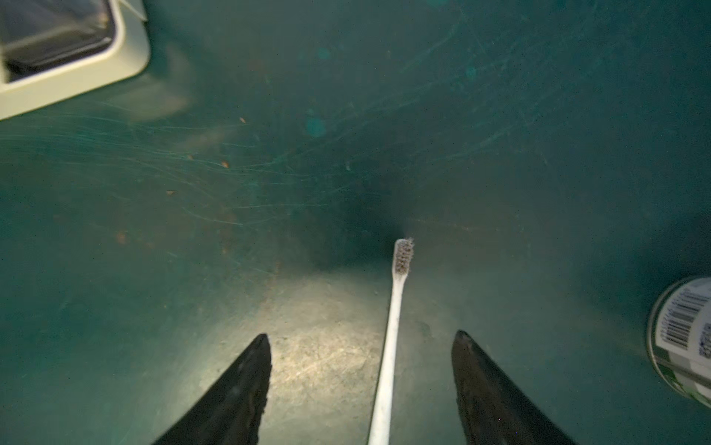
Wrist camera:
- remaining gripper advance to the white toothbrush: 7 cm
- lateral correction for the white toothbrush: 3 cm to the right
